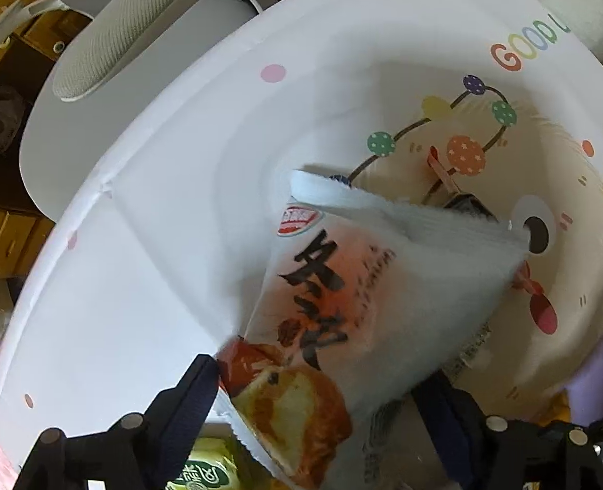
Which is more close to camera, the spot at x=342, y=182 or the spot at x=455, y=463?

spot at x=455, y=463

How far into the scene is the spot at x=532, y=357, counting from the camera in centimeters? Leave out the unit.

11.6

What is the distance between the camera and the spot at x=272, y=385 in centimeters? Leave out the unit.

8.8

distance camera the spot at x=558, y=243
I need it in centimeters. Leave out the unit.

11.8

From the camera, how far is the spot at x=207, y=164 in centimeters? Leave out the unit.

14.3

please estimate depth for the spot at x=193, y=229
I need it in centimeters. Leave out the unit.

14.1

